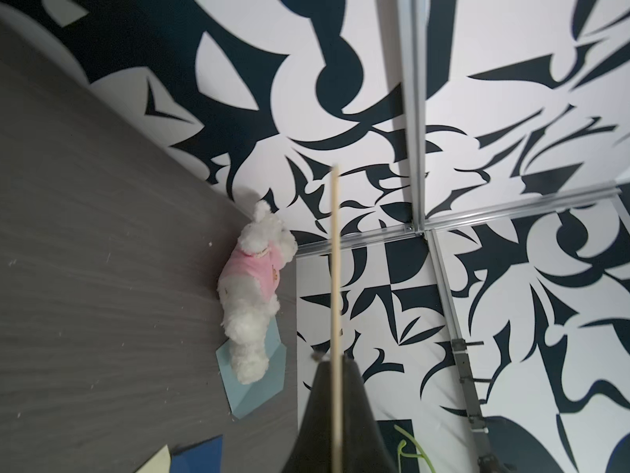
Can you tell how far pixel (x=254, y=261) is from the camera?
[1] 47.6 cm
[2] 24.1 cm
1
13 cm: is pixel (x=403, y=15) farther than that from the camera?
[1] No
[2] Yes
2
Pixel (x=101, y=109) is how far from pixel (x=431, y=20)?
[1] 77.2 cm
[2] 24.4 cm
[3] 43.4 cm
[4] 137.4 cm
3
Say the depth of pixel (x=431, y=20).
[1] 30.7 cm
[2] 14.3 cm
1
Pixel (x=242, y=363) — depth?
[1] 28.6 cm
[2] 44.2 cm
2
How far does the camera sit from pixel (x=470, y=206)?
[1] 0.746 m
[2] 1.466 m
1
